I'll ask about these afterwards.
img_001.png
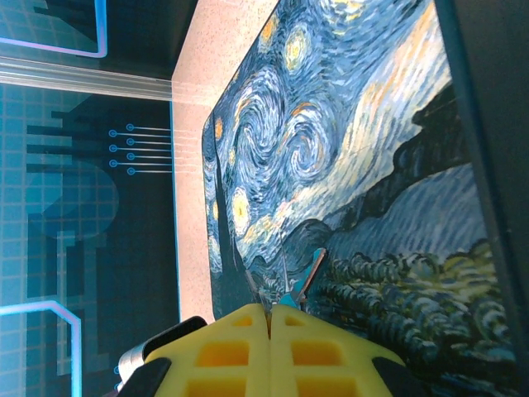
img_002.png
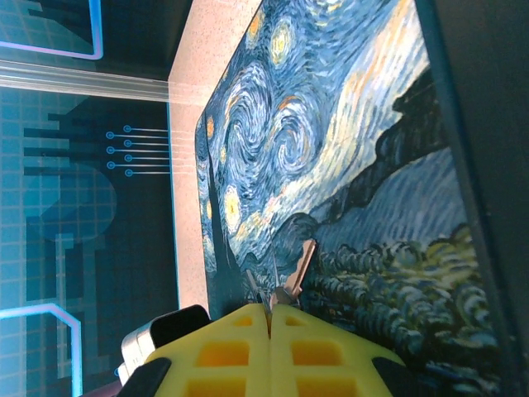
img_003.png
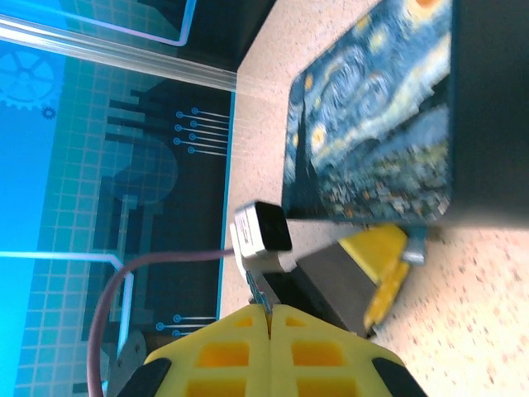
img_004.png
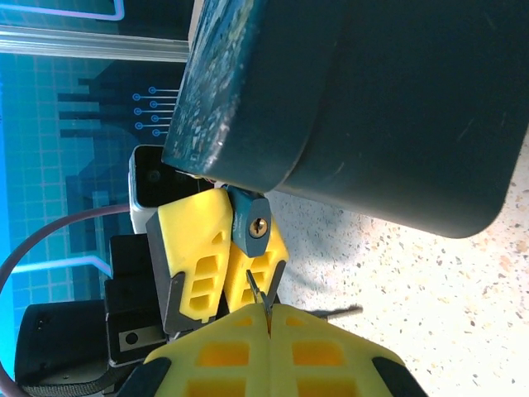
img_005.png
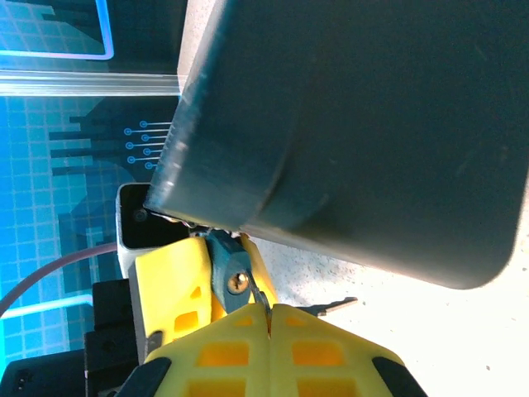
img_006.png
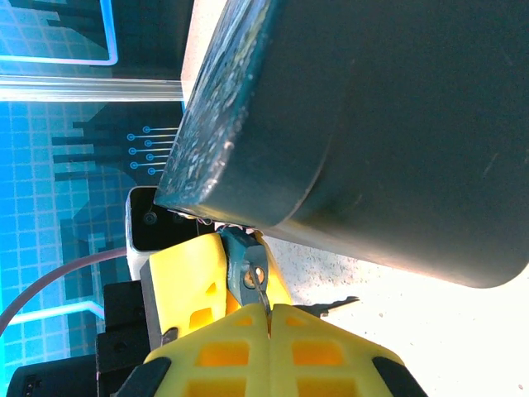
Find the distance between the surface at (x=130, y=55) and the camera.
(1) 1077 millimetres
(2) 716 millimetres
(2) 716 millimetres
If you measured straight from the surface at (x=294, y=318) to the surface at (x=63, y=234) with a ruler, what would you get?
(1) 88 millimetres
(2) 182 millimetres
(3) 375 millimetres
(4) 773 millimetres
(4) 773 millimetres
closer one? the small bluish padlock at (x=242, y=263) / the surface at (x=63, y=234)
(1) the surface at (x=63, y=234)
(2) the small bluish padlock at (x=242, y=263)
(2) the small bluish padlock at (x=242, y=263)
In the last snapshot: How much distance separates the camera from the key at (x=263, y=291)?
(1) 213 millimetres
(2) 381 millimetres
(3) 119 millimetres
(3) 119 millimetres
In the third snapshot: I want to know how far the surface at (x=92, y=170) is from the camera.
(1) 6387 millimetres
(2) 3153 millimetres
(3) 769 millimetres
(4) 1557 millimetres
(3) 769 millimetres
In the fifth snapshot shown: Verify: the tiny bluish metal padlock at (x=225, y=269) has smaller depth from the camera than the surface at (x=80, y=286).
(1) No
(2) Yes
(2) Yes
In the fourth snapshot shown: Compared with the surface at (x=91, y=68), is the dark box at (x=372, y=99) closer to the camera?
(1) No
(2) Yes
(2) Yes
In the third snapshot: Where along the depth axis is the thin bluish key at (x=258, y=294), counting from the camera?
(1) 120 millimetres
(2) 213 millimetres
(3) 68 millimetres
(2) 213 millimetres
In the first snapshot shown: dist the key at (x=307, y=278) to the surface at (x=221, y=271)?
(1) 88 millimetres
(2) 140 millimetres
(1) 88 millimetres
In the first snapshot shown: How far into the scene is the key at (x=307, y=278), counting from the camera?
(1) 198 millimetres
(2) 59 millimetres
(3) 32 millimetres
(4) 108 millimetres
(4) 108 millimetres
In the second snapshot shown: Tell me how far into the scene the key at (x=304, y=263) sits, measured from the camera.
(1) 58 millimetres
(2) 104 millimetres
(2) 104 millimetres
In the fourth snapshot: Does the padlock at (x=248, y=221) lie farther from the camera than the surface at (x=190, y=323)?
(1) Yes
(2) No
(2) No
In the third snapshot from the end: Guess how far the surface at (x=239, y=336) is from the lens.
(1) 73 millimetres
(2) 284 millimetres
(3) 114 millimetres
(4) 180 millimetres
(1) 73 millimetres
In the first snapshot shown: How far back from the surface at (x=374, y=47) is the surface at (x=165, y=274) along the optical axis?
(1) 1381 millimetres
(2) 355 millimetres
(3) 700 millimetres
(3) 700 millimetres
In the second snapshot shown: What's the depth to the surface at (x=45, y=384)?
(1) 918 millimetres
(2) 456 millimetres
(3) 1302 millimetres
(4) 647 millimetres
(4) 647 millimetres
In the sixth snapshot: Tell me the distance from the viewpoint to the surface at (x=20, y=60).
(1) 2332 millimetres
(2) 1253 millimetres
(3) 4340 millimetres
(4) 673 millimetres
(4) 673 millimetres
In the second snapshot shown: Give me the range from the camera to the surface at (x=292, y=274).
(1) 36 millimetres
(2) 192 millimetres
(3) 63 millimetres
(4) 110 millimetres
(4) 110 millimetres
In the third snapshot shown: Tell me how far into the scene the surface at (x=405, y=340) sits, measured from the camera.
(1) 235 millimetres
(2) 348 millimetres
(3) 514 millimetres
(1) 235 millimetres
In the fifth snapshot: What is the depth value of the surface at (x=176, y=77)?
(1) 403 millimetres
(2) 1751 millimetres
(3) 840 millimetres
(3) 840 millimetres
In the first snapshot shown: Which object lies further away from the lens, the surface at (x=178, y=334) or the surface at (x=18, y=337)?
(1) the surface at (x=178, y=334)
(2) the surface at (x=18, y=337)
(2) the surface at (x=18, y=337)
